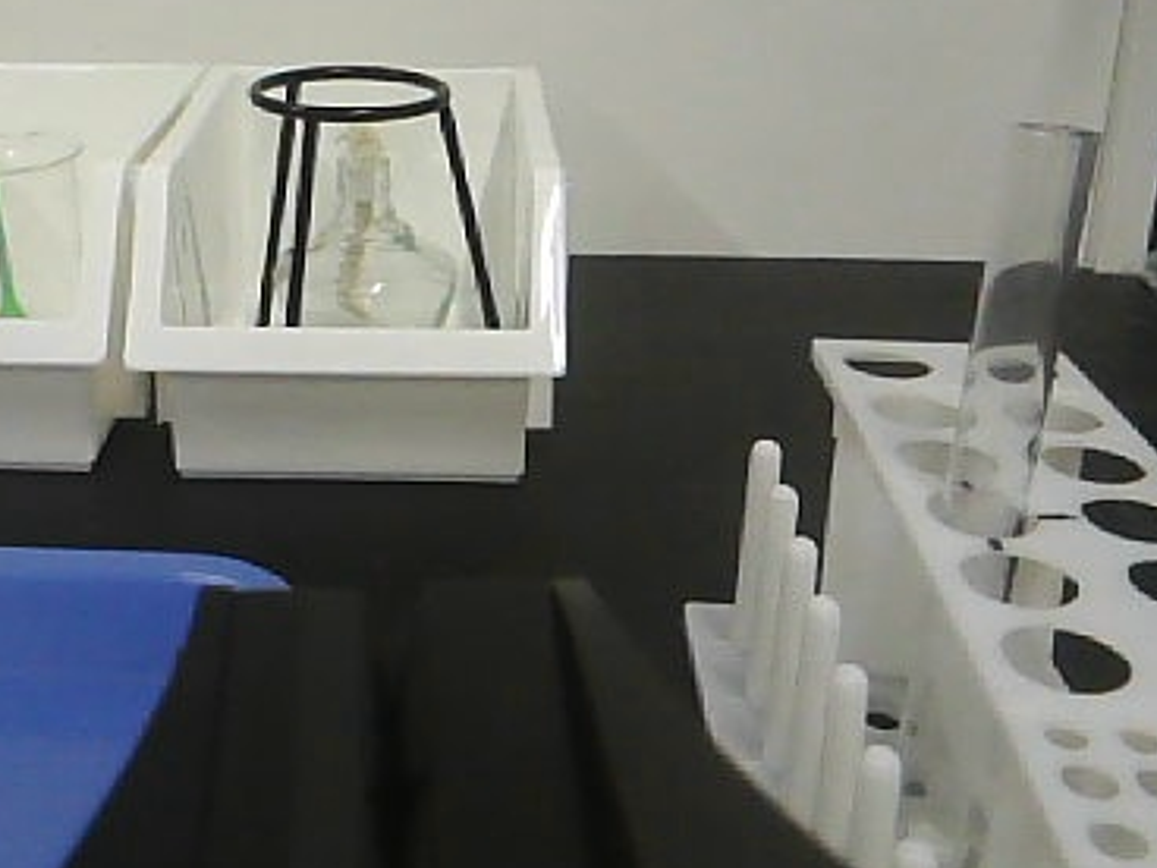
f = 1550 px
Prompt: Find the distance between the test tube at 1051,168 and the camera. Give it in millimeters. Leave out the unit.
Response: 327

